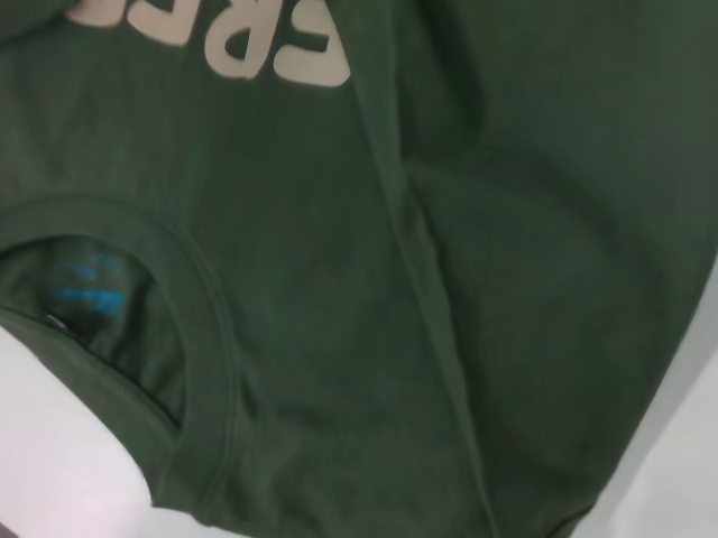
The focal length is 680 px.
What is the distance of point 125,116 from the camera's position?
31.7 cm

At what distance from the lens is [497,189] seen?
0.25 metres

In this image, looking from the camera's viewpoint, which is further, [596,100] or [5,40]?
[5,40]

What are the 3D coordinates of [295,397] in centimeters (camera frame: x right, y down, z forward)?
(-2.8, 5.1, 27.8)

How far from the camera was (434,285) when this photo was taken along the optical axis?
0.26 m

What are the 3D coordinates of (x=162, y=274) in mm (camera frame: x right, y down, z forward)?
(-91, 1, 305)

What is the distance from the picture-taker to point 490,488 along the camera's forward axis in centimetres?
24.1

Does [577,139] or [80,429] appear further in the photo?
[80,429]

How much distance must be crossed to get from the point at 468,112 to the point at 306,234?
0.266ft

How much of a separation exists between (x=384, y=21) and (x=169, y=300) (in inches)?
5.89

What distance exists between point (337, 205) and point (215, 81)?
8.2 centimetres

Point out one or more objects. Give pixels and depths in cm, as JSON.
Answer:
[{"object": "collar label", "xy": [90, 280], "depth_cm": 31.7}, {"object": "shirt", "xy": [449, 280], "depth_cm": 25.5}]

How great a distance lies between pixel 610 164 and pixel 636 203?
1.6 centimetres

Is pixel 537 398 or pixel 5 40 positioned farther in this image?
pixel 5 40

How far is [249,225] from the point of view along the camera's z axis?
0.956 feet

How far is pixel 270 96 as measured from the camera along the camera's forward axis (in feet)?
0.95

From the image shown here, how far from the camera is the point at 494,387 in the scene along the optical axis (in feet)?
0.80

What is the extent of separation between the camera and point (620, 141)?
23.1cm
